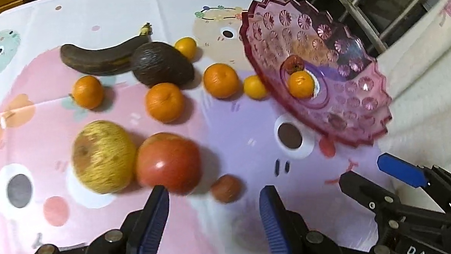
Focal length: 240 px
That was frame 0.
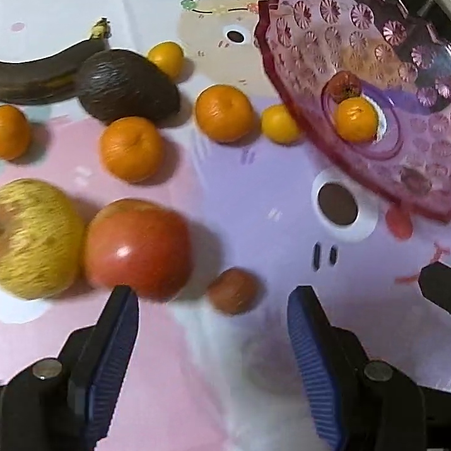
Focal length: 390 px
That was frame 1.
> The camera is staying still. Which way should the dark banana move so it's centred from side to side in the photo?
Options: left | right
right
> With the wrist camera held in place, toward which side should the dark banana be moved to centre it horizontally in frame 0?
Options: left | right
right
